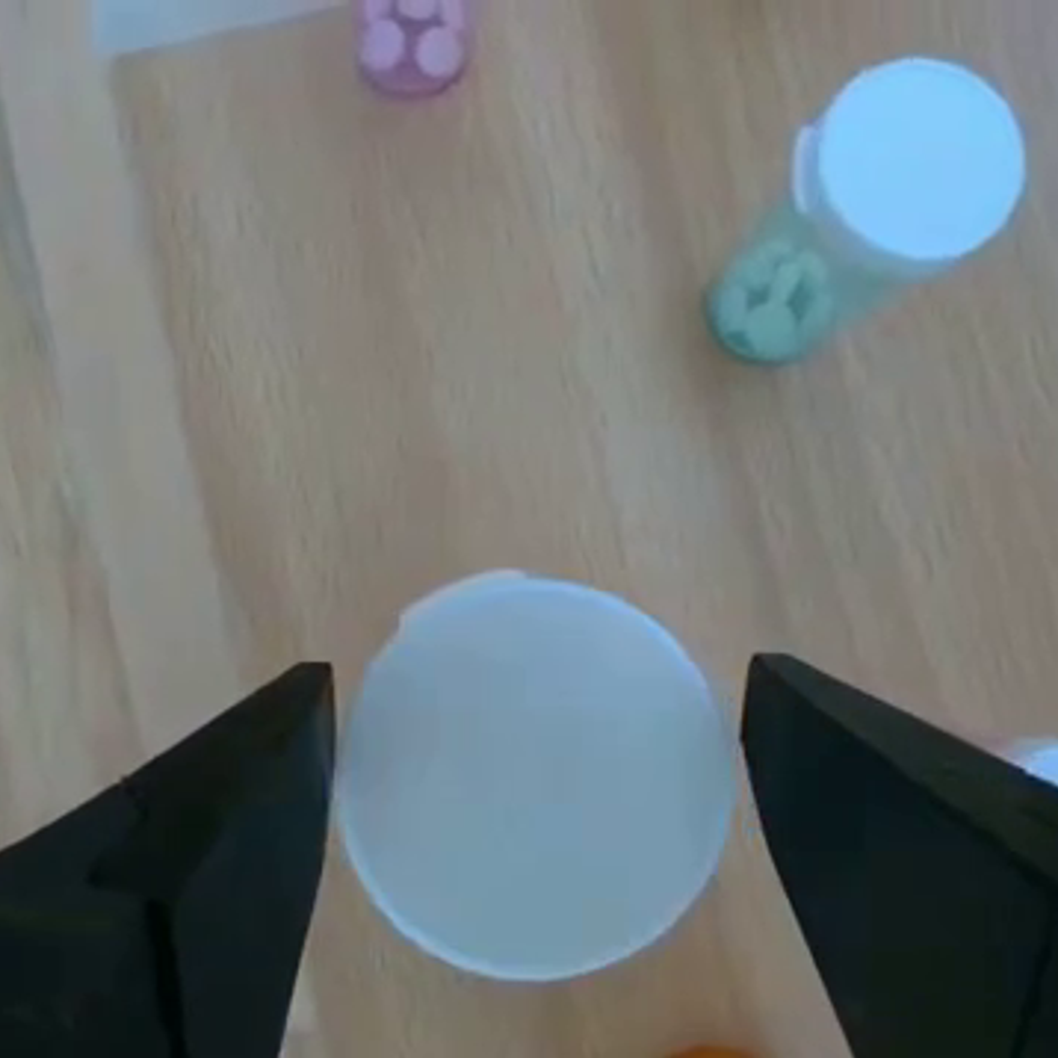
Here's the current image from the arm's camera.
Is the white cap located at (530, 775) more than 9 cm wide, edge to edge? no
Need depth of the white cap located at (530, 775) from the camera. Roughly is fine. 3 in
